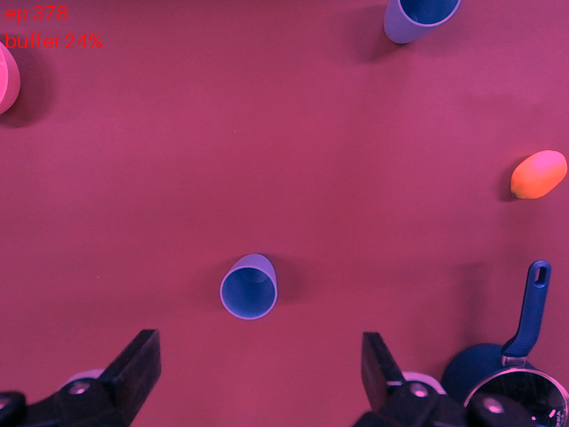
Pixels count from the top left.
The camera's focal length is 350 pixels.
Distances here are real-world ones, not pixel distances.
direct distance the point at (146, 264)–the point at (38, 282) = 7.5 inches.
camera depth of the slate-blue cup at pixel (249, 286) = 21.8 inches.
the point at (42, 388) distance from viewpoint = 24.0 inches.
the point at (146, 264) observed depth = 22.4 inches.
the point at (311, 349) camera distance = 23.4 inches.
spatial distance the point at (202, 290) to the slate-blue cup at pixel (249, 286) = 3.4 inches.
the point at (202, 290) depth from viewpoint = 22.7 inches.
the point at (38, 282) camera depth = 22.6 inches.
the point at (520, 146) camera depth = 21.0 inches.
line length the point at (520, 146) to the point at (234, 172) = 17.7 inches.
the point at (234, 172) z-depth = 21.3 inches.
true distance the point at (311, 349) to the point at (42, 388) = 19.1 inches.
